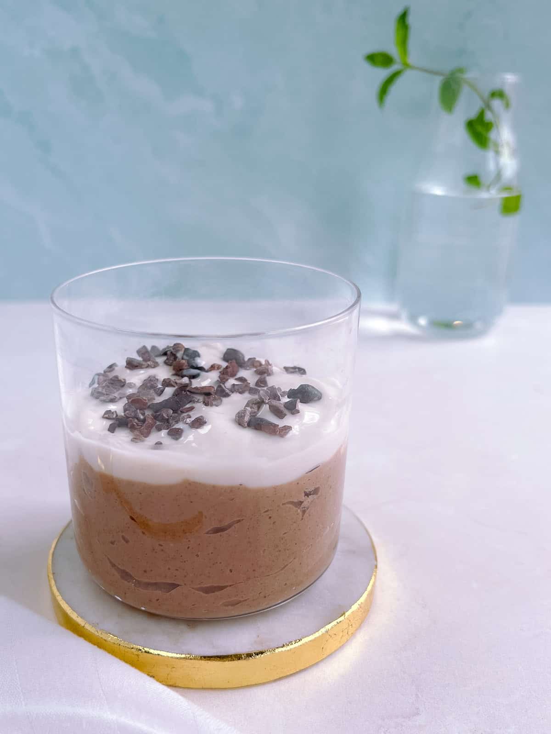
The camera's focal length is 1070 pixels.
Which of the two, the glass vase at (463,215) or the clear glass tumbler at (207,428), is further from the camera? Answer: the glass vase
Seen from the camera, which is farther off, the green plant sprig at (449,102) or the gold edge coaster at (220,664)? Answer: the green plant sprig
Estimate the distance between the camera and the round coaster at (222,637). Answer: approximately 31 centimeters
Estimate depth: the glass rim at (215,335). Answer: approximately 31 centimeters
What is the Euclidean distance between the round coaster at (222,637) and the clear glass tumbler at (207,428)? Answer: approximately 6 centimeters
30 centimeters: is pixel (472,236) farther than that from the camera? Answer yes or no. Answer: yes
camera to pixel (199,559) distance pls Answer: approximately 30 centimeters
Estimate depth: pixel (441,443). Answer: approximately 46 centimeters
